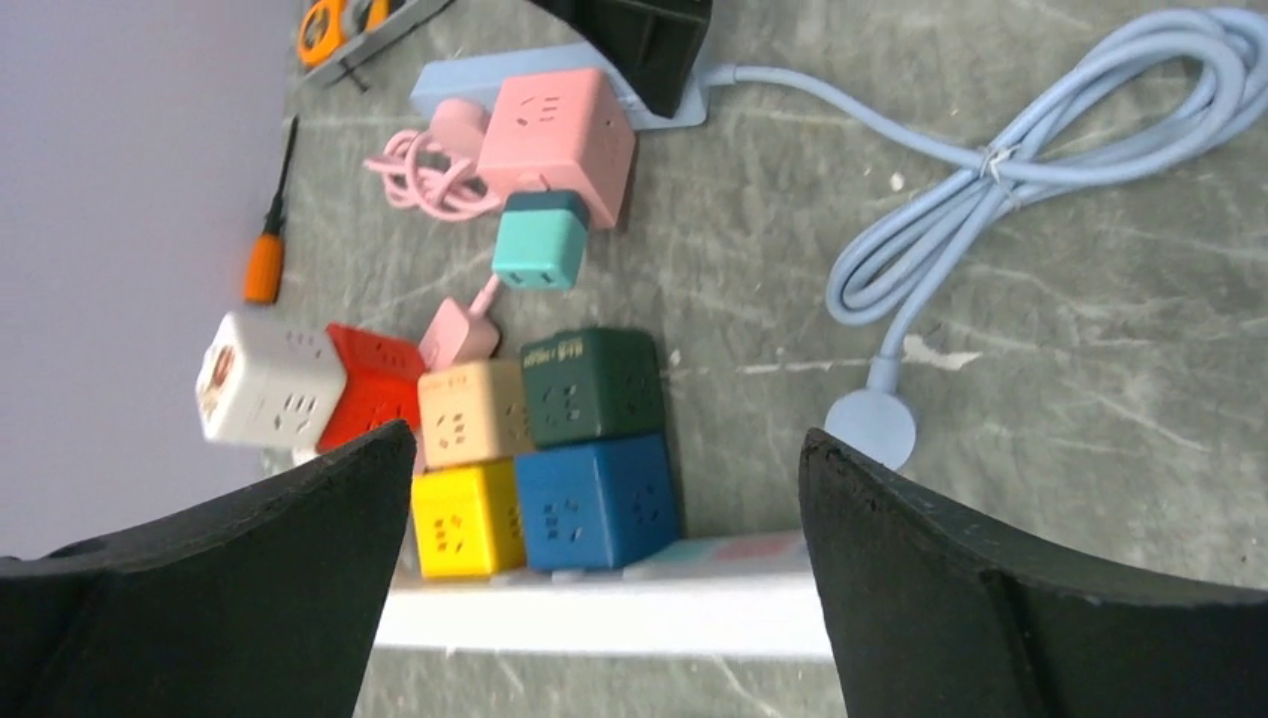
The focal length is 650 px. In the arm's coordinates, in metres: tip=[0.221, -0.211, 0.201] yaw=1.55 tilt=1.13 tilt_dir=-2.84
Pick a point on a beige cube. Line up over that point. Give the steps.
Beige cube: pixel (473, 407)
Going straight down, the gripper lands at: (850, 450)
Gap right in the picture ≈ -0.190 m
Gap up in the picture ≈ 0.023 m
Picture right, in the arm's axes = (cos(yaw), sin(yaw)) = (cos(1.55), sin(1.55)) = (0.021, 1.000)
Picture up, in the arm's axes = (-sin(yaw), cos(yaw)) = (-1.000, 0.021)
Move = gap right × picture right + gap up × picture up = -0.190 × (0.021, 1.000) + 0.023 × (-1.000, 0.021) = (-0.027, -0.190) m
New position = tip + move = (0.221, -0.211) + (-0.027, -0.190) = (0.194, -0.401) m
Distance to move = √((-0.027)² + (-0.190)²) = 0.192 m
Lined up to begin with (within 0.02 m)? 0.192 ≥ 0.02, so no
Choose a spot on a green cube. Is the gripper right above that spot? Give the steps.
Green cube: pixel (592, 367)
Going straight down, the gripper lands at: (850, 450)
Gap right in the picture ≈ -0.106 m
Gap up in the picture ≈ 0.040 m
Picture right, in the arm's axes = (cos(yaw), sin(yaw)) = (cos(1.55), sin(1.55)) = (0.021, 1.000)
Picture up, in the arm's axes = (-sin(yaw), cos(yaw)) = (-1.000, 0.021)
Move = gap right × picture right + gap up × picture up = -0.106 × (0.021, 1.000) + 0.040 × (-1.000, 0.021) = (-0.042, -0.105) m
New position = tip + move = (0.221, -0.211) + (-0.042, -0.105) = (0.179, -0.316) m
Distance to move = √((-0.042)² + (-0.105)²) = 0.113 m
Lined up (within 0.02 m)? 0.113 ≥ 0.02, so no
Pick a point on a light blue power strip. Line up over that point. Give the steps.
Light blue power strip: pixel (464, 78)
Going straight down, the gripper lands at: (850, 450)
Gap right in the picture ≈ -0.186 m
Gap up in the picture ≈ 0.212 m
Picture right, in the arm's axes = (cos(yaw), sin(yaw)) = (cos(1.55), sin(1.55)) = (0.021, 1.000)
Picture up, in the arm's axes = (-sin(yaw), cos(yaw)) = (-1.000, 0.021)
Move = gap right × picture right + gap up × picture up = -0.186 × (0.021, 1.000) + 0.212 × (-1.000, 0.021) = (-0.216, -0.182) m
New position = tip + move = (0.221, -0.211) + (-0.216, -0.182) = (0.005, -0.393) m
Distance to move = √((-0.216)² + (-0.182)²) = 0.282 m
Lined up to begin with (within 0.02 m)? 0.282 ≥ 0.02, so no
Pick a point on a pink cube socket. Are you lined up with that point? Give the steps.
Pink cube socket: pixel (561, 135)
Going straight down, the gripper lands at: (850, 450)
Gap right in the picture ≈ -0.108 m
Gap up in the picture ≈ 0.153 m
Picture right, in the arm's axes = (cos(yaw), sin(yaw)) = (cos(1.55), sin(1.55)) = (0.021, 1.000)
Picture up, in the arm's axes = (-sin(yaw), cos(yaw)) = (-1.000, 0.021)
Move = gap right × picture right + gap up × picture up = -0.108 × (0.021, 1.000) + 0.153 × (-1.000, 0.021) = (-0.155, -0.105) m
New position = tip + move = (0.221, -0.211) + (-0.155, -0.105) = (0.066, -0.316) m
Distance to move = √((-0.155)² + (-0.105)²) = 0.187 m
Lined up (within 0.02 m)? 0.187 ≥ 0.02, so no
